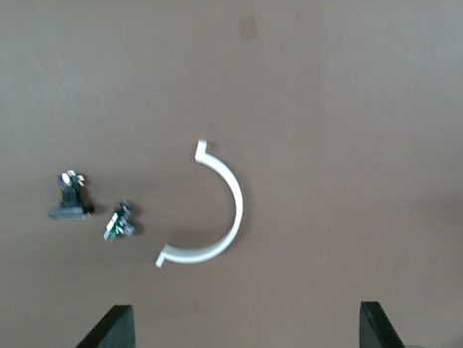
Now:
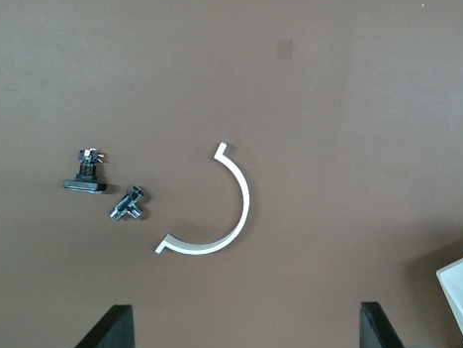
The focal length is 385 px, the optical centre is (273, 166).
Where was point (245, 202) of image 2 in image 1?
[237, 199]
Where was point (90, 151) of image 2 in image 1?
[69, 175]
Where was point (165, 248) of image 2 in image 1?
[165, 260]
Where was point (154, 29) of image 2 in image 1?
[106, 34]
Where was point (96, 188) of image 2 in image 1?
[83, 212]
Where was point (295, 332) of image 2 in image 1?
[315, 321]
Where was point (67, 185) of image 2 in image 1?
[53, 215]
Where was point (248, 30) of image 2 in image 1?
[205, 15]
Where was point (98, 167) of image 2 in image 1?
[81, 190]
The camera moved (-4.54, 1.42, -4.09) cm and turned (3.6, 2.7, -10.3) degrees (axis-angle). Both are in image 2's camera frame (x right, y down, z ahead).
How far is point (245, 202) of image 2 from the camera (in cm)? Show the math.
Same point in image 1: (237, 199)
Lens distortion: small
Corrected for the turn = (237, 199) rotated by (-3.6, -2.7, 10.3) degrees = (211, 215)
Disparity in x = 211 − 245 = -34 px
Pixels from centre = 211 − 273 = -62 px
Depth = (focal length × move right − pixels from centre × move ahead) ÷ disparity = (385 × (-4.54) − (-62) × (-4.09)) ÷ (-34) = (-1747.9 − 253.58) ÷ (-34) = -2001.48 ÷ (-34) = 58.9 cm
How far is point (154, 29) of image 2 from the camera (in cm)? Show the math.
Same point in image 1: (106, 34)
Lens distortion: small
Corrected for the turn = (106, 34) rotated by (-3.6, -2.7, 10.3) degrees = (112, 29)
Disparity in x = 112 − 154 = -42 px
Pixels from centre = 112 − 273 = -161 px
Depth = (focal length × move right − pixels from centre × move ahead) ÷ disparity = (385 × (-4.54) − (-161) × (-4.09)) ÷ (-42) = (-1747.9 − 658.49) ÷ (-42) = -2406.39 ÷ (-42) = 57.3 cm
